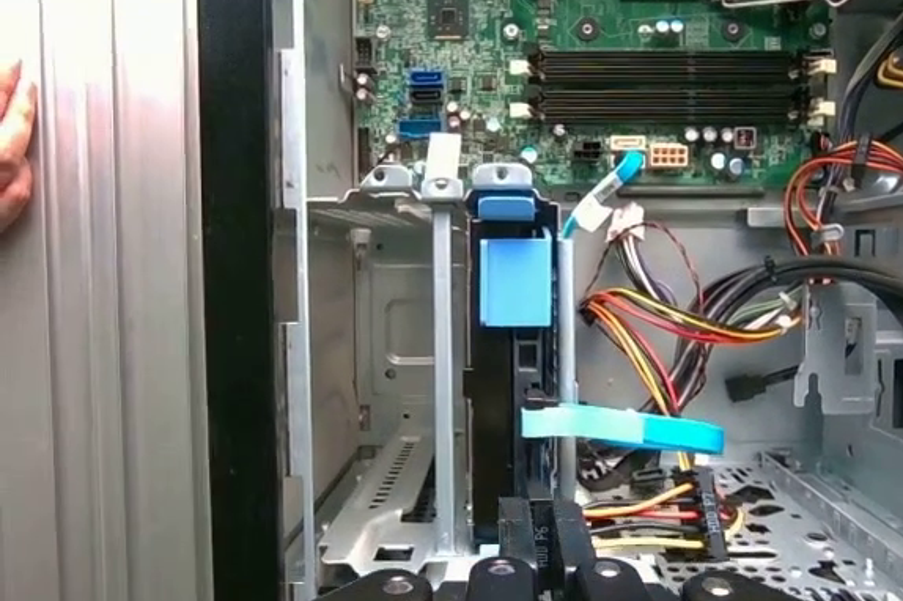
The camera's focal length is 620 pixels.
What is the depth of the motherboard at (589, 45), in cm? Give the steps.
Real span ≈ 24.0 cm
Opposite edges: (356, 45), (828, 45)
Span in pixels = 828 − 356 = 472 px
Depth = focal length × real span ÷ span in pixels = 620 × 24.0 ÷ 472 = 31.5 cm
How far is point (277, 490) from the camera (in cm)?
17.2
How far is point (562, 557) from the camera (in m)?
0.120
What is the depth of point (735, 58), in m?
0.312
